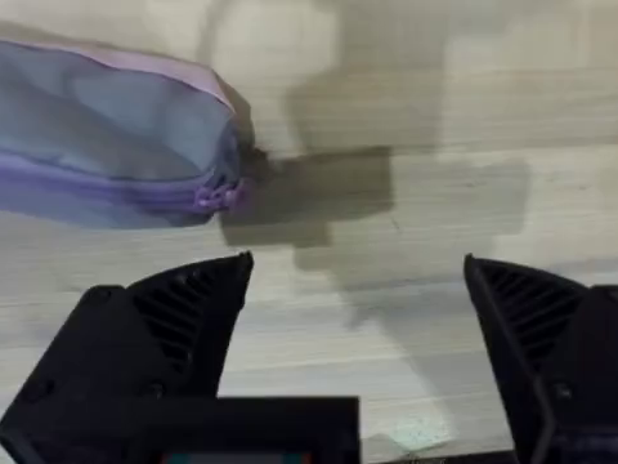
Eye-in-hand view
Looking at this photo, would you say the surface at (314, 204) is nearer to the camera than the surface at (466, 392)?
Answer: Yes
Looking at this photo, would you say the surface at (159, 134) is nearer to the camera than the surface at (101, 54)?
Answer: Yes
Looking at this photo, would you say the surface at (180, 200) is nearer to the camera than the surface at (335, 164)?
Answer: Yes
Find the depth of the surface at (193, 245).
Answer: 299 mm
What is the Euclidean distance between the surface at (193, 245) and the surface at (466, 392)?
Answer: 226 mm
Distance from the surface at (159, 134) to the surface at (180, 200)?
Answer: 34 mm
